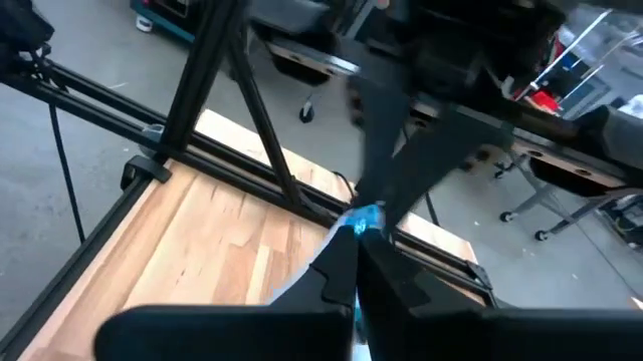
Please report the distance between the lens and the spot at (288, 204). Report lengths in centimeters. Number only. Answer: 59.2
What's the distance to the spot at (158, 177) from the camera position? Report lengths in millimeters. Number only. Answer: 487
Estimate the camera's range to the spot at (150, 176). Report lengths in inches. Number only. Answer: 19.1
